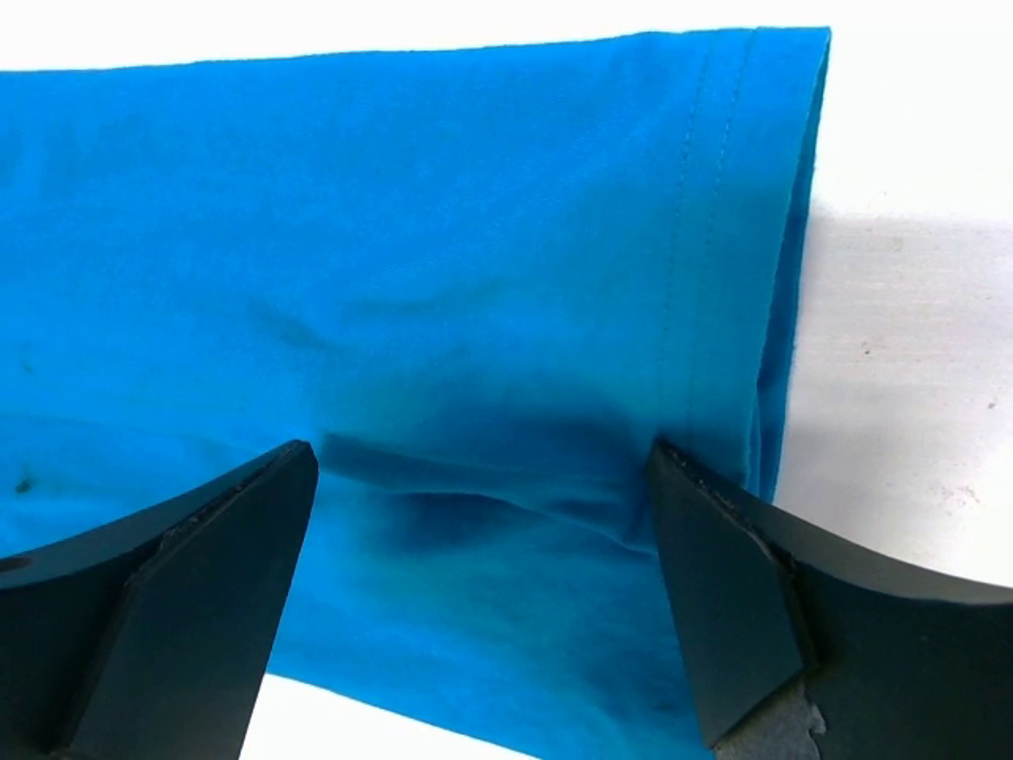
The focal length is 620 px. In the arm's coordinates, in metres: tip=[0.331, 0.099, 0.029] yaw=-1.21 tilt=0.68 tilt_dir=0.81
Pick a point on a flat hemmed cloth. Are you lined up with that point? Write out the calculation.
Flat hemmed cloth: pixel (396, 238)
Spot straight below the gripper: (483, 455)
Gap right in the image ≈ -0.022 m
Gap up in the image ≈ 0.051 m
Image right, in the arm's axes = (cos(yaw), sin(yaw)) = (cos(-1.21), sin(-1.21)) = (0.353, -0.936)
Image up, in the arm's axes = (-sin(yaw), cos(yaw)) = (0.936, 0.353)
Move = gap right × image right + gap up × image up = -0.022 × (0.353, -0.936) + 0.051 × (0.936, 0.353) = (0.040, 0.039) m
New position = tip + move = (0.331, 0.099) + (0.040, 0.039) = (0.371, 0.138) m
Distance to move = √(0.040² + 0.039²) = 0.056 m
Lined up (within 0.02 m)? 0.056 ≥ 0.02, so no
